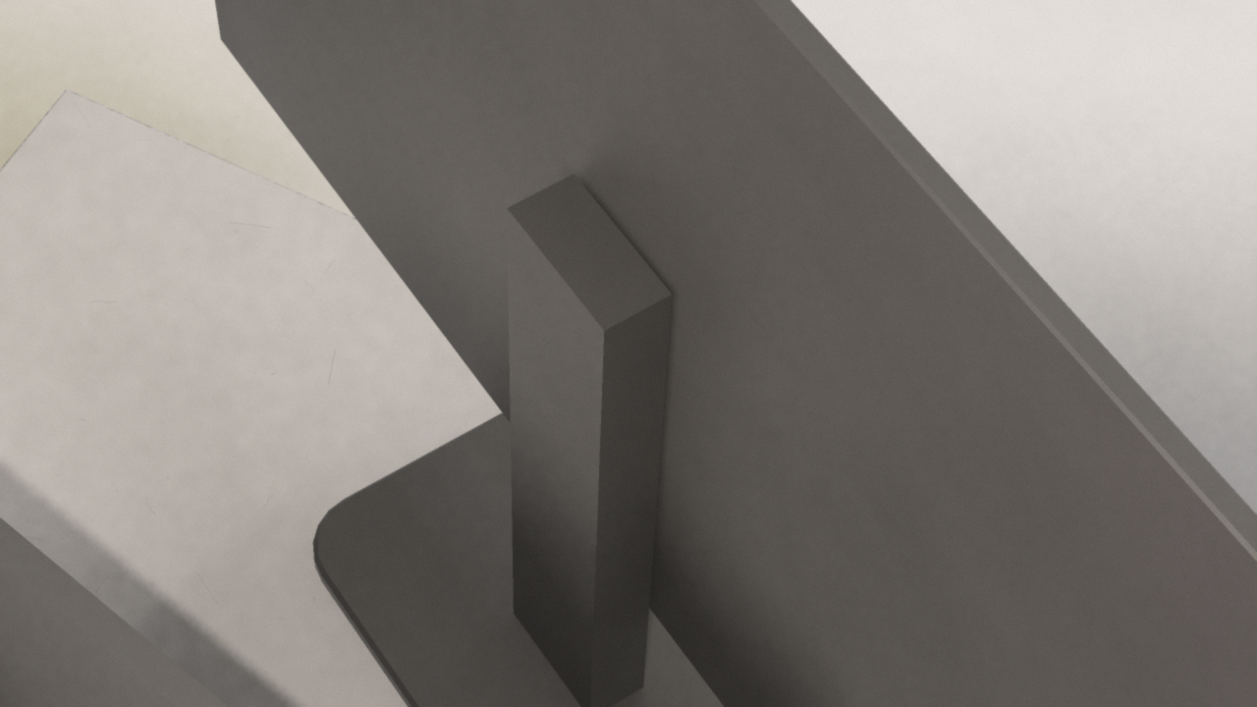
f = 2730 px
Of the two, the spot at pixel (731, 308) and the spot at pixel (1164, 233), the one nearest the camera is the spot at pixel (731, 308).
The spot at pixel (1212, 458) appears at a camera distance of 1.856 m.
In terms of distance to the camera, between the spot at pixel (494, 512) and the spot at pixel (951, 478) the larger belongs to the spot at pixel (494, 512).
Of the spot at pixel (717, 335) and the spot at pixel (234, 33), the lower depth value goes to the spot at pixel (717, 335).
